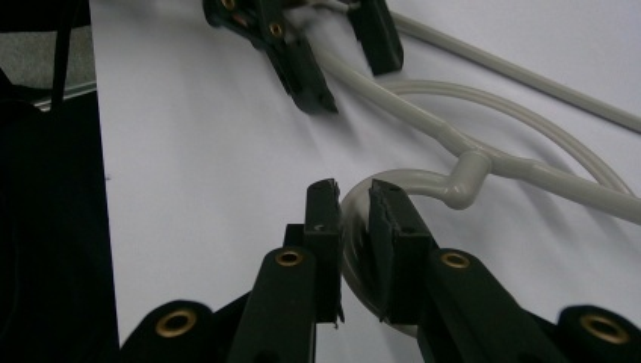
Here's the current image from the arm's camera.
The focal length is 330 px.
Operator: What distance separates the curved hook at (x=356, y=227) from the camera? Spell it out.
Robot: ten centimetres
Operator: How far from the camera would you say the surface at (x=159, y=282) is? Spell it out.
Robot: sixteen centimetres
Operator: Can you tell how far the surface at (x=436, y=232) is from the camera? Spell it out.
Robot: sixteen centimetres
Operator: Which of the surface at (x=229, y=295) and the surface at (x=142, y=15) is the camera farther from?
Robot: the surface at (x=142, y=15)
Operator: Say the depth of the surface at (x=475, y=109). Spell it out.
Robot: twenty centimetres
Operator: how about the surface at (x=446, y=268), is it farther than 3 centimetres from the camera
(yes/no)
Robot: yes
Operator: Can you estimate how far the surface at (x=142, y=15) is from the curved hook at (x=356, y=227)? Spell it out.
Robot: twenty-six centimetres
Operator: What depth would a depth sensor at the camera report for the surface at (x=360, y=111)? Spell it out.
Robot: twenty centimetres
